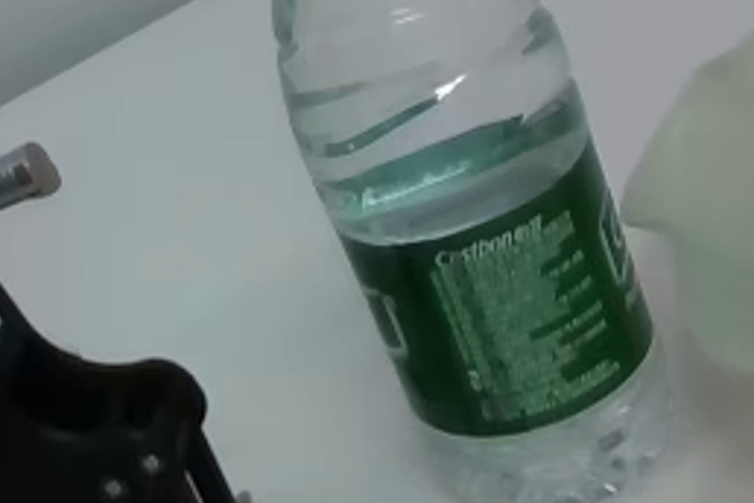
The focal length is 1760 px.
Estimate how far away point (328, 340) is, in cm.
51.5
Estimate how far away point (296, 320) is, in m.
0.533
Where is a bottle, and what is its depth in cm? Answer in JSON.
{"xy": [425, 71], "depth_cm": 35.7}
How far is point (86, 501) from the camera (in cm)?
33.3
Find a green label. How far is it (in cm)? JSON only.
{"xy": [509, 320], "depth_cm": 37.7}
